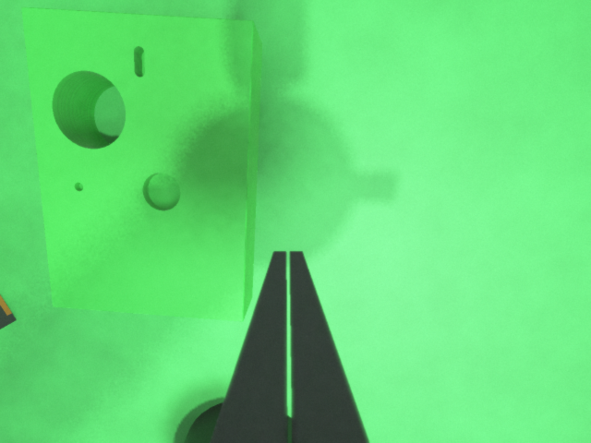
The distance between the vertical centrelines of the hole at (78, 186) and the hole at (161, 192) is 4.4 cm.
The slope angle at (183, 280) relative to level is 0 degrees.
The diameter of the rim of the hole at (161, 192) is 2.0 cm.
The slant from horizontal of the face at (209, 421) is 90 degrees.
